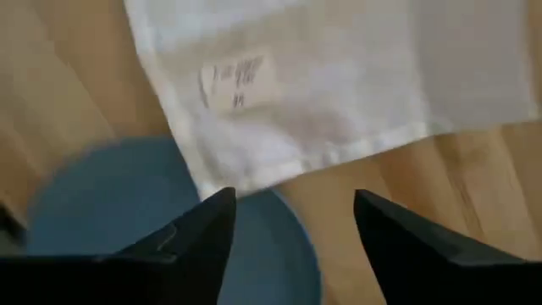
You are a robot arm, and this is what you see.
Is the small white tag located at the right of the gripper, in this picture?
no
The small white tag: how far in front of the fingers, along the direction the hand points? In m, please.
~0.119 meters
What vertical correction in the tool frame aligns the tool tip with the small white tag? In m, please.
up 0.031 meters
